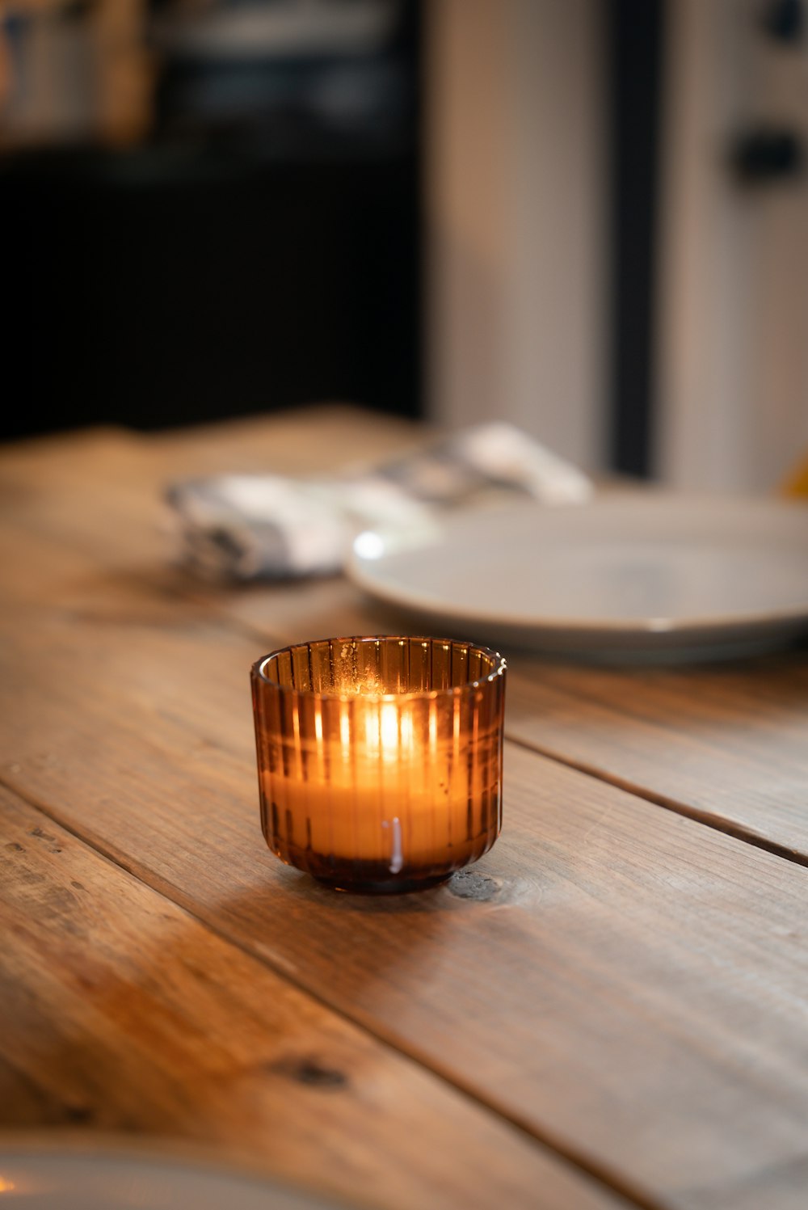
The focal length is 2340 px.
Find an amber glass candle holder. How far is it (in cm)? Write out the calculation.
Pixel: (380, 759)
Endpoints: (380, 638), (380, 890)
Size in the image = 890 - 638 = 252 px
Actual size ≈ 7.8 cm
Distance = focal length · actual size / size in the image = 2340 · 7.8 / 252 = 72.4 cm
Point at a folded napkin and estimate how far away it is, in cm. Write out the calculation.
Pixel: (355, 503)
Endpoints: (182, 540), (562, 460)
Size in the image = √((562 - 182)² + (540 - 460)²) = 388 px
Actual size ≈ 20.1 cm
Distance = focal length · actual size / size in the image = 2340 · 20.1 / 388 = 121.2 cm
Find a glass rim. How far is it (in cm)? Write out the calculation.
Pixel: (381, 639)
Endpoints: (250, 671), (507, 666)
Size in the image = √((507 - 250)² + (671 - 666)²) = 257 px
Actual size ≈ 8.0 cm
Distance = focal length · actual size / size in the image = 2340 · 8.0 / 257 = 72.8 cm
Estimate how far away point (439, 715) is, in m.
0.71
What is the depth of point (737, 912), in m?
0.71
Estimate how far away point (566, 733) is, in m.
0.89
